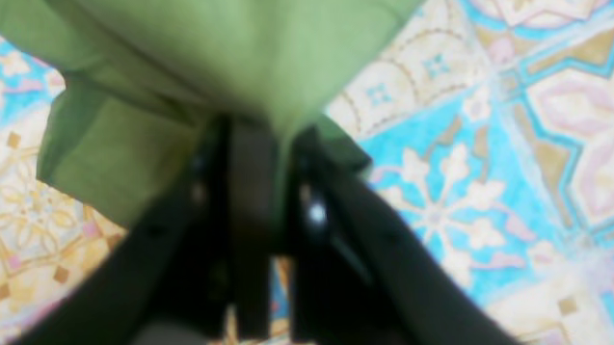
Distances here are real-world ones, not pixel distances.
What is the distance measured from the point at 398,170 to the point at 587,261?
8.9 centimetres

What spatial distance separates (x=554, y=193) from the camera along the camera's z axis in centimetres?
23.8

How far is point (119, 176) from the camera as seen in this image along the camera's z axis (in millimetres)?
230

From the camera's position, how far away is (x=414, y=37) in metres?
0.248

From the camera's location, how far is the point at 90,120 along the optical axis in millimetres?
230

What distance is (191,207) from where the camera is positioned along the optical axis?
0.090 m

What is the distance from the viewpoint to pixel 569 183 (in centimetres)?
23.8

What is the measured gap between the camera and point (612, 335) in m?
0.234

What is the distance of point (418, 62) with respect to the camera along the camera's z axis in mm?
247

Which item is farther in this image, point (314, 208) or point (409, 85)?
point (409, 85)

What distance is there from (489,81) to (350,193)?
17.2cm

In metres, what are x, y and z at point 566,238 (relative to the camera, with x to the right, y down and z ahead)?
(0.112, 0.029, 0.237)

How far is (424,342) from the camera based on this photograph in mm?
62

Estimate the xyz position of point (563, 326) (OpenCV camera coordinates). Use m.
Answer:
(0.110, 0.067, 0.235)

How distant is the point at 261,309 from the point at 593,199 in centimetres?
19.1

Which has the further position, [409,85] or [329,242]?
[409,85]

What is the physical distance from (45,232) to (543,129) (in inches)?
9.52

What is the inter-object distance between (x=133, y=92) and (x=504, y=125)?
16.4 cm

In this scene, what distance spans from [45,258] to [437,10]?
0.225 meters

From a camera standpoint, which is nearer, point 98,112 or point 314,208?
point 314,208

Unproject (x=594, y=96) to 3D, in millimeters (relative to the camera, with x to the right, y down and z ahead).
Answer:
(124, -33, 239)
